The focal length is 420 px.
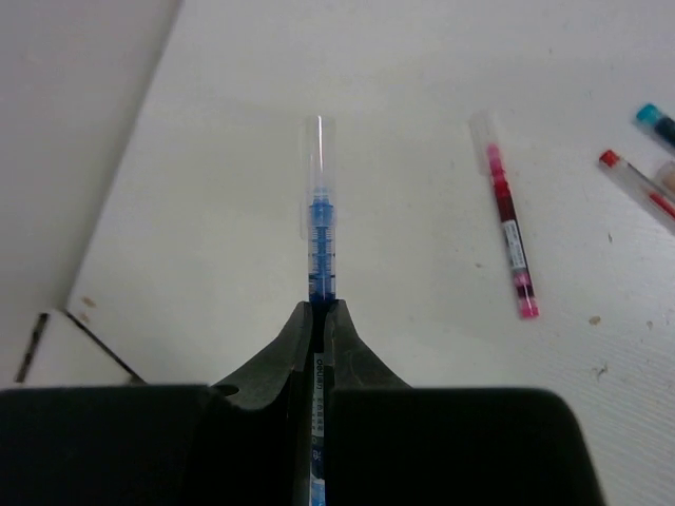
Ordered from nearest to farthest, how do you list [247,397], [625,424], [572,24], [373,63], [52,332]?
[247,397], [625,424], [572,24], [373,63], [52,332]

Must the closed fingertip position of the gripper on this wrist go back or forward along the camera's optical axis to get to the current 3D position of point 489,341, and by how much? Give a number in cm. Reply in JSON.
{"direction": "forward", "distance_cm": 10.2}

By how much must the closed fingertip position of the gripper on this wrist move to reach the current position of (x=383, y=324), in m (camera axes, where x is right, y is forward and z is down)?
(0.036, 0.141, 0.028)

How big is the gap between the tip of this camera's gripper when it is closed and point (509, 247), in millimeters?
148

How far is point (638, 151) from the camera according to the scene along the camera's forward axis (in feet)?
0.755

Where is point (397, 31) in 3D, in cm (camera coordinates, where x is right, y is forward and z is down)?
(4.6, 33.3, -18.1)

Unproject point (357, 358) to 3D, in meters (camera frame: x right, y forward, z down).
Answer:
(0.004, 0.092, 0.023)

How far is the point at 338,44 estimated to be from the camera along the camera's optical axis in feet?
1.194

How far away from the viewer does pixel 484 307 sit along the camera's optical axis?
0.257 metres

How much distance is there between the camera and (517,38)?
0.280 m

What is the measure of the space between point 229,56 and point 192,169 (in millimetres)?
128

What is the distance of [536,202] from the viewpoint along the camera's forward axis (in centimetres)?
25.3

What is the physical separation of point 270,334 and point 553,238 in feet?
0.719

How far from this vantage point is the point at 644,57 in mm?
238

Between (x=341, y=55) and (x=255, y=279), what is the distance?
208 mm

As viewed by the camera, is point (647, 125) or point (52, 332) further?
point (52, 332)

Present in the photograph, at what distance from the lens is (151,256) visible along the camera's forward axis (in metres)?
0.445

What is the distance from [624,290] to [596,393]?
2.25 inches

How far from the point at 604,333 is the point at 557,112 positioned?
13.6 cm

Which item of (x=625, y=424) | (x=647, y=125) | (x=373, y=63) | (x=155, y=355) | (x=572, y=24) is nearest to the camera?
(x=625, y=424)

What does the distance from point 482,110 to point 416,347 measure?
167 mm

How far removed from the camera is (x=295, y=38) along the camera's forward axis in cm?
39.3

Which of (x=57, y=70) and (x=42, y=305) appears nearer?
(x=57, y=70)

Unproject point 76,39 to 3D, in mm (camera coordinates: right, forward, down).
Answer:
(-291, 456, -240)

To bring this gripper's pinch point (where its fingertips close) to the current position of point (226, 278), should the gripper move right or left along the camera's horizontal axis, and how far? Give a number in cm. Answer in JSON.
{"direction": "left", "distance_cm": 9.8}

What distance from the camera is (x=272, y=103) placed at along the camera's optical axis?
39.2cm
